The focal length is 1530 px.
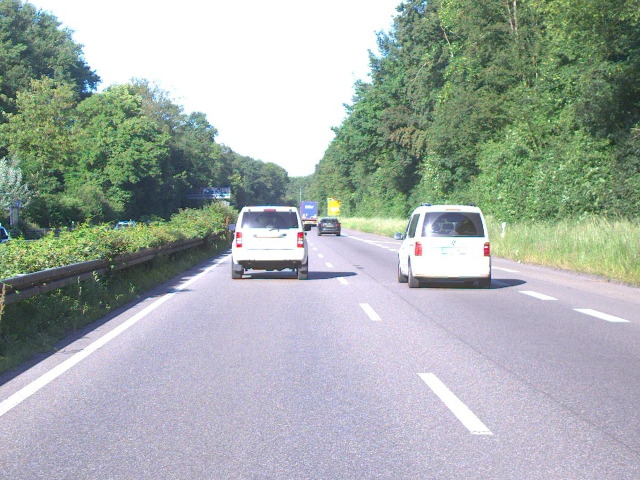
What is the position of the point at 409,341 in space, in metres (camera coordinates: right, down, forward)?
(1.11, 1.26, 19.05)

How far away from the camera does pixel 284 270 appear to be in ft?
118

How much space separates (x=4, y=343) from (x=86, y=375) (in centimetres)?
164

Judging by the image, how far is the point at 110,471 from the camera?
9129 mm

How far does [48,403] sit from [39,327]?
19.2 ft

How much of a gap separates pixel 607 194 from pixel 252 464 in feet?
144

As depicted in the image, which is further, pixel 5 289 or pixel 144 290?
pixel 144 290

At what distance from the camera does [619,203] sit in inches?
1994

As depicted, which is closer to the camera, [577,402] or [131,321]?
[577,402]

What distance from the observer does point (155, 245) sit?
3336 centimetres

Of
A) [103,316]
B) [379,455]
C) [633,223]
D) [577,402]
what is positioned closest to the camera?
[379,455]

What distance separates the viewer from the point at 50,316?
19.3 m

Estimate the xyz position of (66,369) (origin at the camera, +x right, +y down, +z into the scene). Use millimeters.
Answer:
(-2485, 1262, 14938)

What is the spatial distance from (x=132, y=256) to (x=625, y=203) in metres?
25.8

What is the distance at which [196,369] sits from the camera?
15110 mm

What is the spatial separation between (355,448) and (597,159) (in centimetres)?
4637

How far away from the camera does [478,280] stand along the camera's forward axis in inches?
1262

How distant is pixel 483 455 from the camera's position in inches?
396

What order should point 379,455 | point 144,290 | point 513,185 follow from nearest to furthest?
point 379,455
point 144,290
point 513,185

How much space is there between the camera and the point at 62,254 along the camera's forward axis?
23.9 metres

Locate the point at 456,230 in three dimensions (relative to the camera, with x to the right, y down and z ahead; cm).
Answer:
(281, -19, 3157)

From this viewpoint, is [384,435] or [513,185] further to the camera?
[513,185]

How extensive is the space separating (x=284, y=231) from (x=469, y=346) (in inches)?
667
